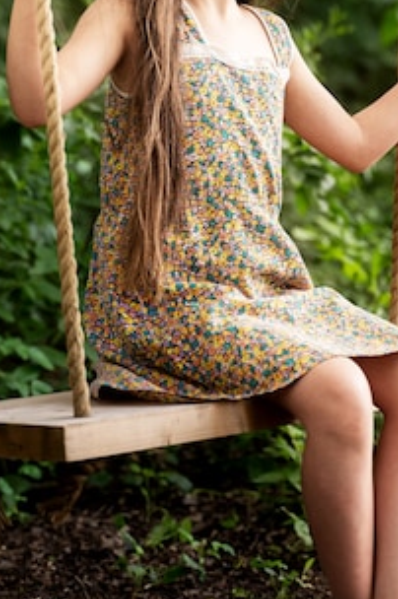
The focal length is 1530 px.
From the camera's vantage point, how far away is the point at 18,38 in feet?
8.26

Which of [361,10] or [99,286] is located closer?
[99,286]

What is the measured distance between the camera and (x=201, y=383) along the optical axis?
2546 mm

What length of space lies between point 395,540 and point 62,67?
967 millimetres

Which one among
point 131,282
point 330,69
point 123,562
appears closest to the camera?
point 131,282

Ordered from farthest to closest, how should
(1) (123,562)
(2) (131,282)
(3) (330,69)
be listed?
(3) (330,69), (1) (123,562), (2) (131,282)

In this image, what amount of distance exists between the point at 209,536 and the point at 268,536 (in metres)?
0.16

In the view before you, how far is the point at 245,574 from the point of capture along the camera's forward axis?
3716 mm

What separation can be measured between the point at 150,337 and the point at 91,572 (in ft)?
4.27

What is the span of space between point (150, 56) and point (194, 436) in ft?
2.32

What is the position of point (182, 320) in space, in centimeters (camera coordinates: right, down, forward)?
(-3, 3, 259)

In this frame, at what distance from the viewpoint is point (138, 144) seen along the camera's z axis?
272cm

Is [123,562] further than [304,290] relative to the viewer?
Yes

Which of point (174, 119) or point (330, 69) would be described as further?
point (330, 69)

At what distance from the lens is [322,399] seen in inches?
94.9

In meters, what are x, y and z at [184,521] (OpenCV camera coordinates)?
(-0.03, 0.53, 3.73)

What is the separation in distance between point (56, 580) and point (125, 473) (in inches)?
25.6

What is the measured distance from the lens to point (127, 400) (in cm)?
261

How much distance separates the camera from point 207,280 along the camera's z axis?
2.69 metres

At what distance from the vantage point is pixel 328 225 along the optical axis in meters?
4.33

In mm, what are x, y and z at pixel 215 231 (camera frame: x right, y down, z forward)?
(30, -121, 2722)

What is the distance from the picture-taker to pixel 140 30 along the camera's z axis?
8.96ft

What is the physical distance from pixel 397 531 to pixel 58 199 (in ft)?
2.44
